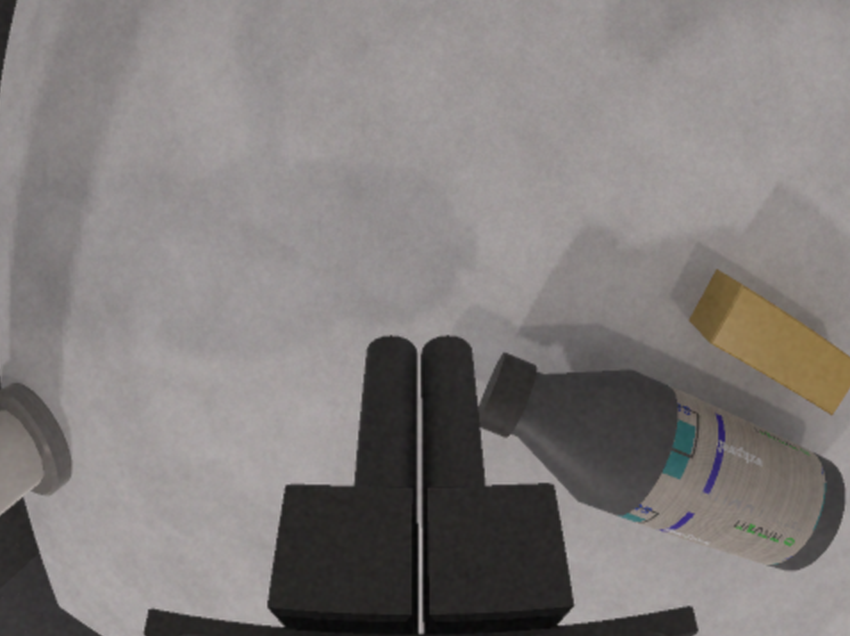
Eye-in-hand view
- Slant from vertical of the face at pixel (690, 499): 87°
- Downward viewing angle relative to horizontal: 70°
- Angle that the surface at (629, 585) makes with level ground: 0°
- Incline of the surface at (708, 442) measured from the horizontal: 49°
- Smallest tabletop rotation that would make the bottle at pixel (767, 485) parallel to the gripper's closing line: 20°
